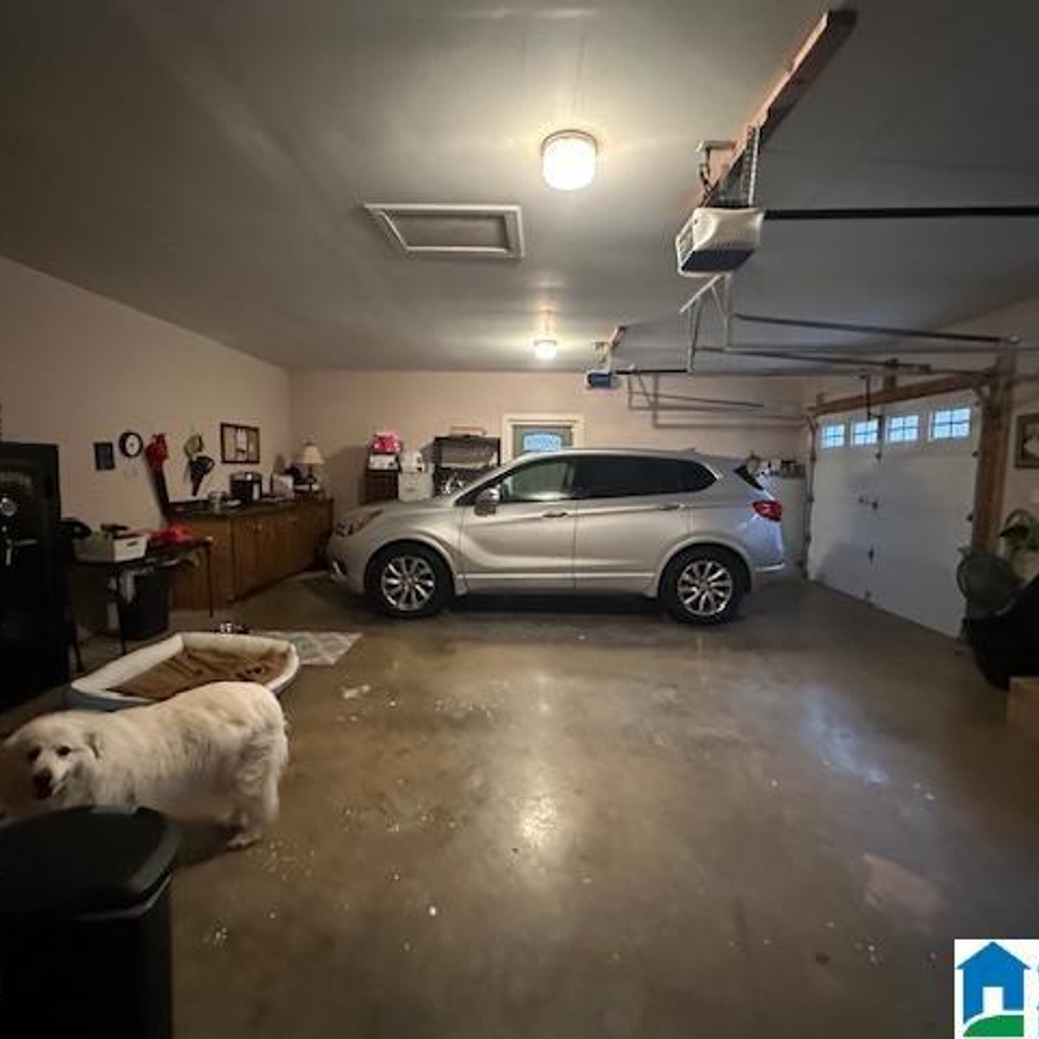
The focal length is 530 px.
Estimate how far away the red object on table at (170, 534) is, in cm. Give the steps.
Opposite edges: (149, 541), (197, 537)
Physical size: about 36.0 cm
Apparent size = sqrt((197 - 149)^2 + (541 - 537)^2) = 48 px
Depth = focal length * physical size / apparent size = 530 * 36.0 / 48 = 397.5 cm
